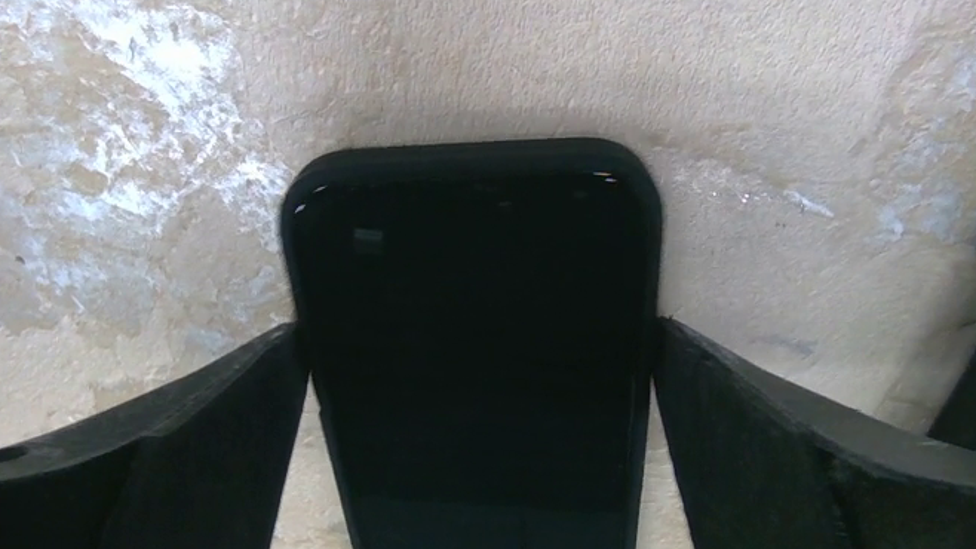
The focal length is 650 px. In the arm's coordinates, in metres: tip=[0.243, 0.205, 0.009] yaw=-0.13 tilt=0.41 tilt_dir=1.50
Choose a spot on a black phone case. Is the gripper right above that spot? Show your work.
Black phone case: at (470, 155)
Where the gripper would land: (473, 370)
Offset right in the image ~ -0.001 m
Offset up in the image ~ 0.050 m
Image right, in the arm's axes = (cos(yaw), sin(yaw)) = (cos(-0.13), sin(-0.13)) = (0.992, -0.130)
Image up, in the arm's axes = (-sin(yaw), cos(yaw)) = (0.130, 0.992)
Move = offset right * image right + offset up * image up = -0.001 * (0.992, -0.130) + 0.050 * (0.130, 0.992) = (0.006, 0.050) m
Goal = tip + move = (0.243, 0.205) + (0.006, 0.050) = (0.249, 0.255) m
Distance to move = sqrt(0.006**2 + 0.050**2) = 0.050 m
Lined up (within 0.02 m)? 0.050 >= 0.02, so no
